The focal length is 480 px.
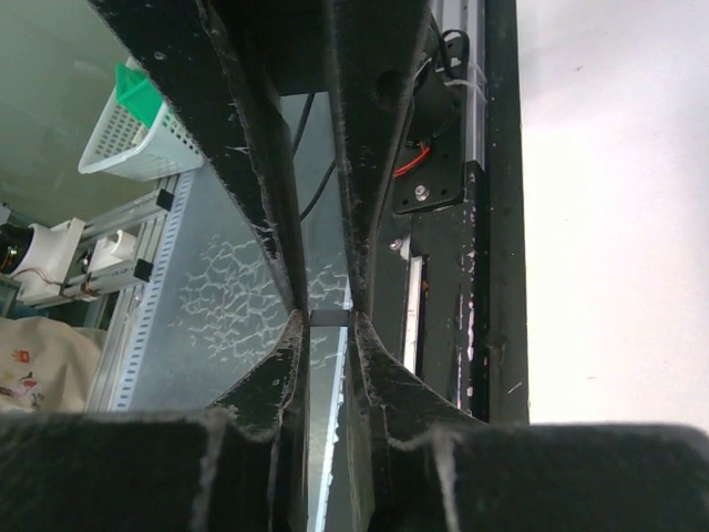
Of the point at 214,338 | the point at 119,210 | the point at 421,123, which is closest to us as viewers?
the point at 421,123

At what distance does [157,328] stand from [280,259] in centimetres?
56.2

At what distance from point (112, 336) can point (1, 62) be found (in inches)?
46.46

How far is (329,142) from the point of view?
56.8 centimetres

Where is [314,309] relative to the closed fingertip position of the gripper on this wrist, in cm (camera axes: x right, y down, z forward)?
(-3.1, 2.3, 29.4)

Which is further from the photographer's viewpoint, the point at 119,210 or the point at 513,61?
the point at 119,210

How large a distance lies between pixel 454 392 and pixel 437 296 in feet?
0.270

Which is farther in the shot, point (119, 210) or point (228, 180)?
point (119, 210)

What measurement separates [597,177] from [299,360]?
0.337m

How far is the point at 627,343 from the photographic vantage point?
12.13 inches

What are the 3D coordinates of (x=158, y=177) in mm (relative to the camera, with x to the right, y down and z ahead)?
(-333, -150, 796)

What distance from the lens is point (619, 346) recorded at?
31.0 cm

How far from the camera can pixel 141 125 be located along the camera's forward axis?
0.859 m

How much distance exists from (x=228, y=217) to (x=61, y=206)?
62.92 inches

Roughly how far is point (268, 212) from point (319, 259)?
37.3 cm

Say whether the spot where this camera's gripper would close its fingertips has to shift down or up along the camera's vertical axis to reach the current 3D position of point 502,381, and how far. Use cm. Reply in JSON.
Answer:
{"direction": "down", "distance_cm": 6.7}

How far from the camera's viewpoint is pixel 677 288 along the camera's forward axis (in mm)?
304

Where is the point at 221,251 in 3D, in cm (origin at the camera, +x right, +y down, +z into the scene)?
(-17.5, -2.0, 61.6)

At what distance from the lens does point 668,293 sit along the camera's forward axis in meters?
0.306

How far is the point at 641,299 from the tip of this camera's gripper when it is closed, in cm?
25.3

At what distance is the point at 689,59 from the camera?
0.357m

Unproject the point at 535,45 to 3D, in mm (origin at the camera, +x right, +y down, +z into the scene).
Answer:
(168, -205, 447)

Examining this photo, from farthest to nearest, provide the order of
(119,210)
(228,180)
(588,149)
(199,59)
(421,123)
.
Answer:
(119,210)
(421,123)
(588,149)
(228,180)
(199,59)

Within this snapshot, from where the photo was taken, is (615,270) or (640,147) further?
(640,147)

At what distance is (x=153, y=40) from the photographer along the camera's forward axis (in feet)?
0.300

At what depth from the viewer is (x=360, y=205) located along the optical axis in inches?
4.91

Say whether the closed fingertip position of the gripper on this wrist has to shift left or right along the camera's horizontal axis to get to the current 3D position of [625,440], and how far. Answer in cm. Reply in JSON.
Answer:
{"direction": "right", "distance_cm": 2.7}
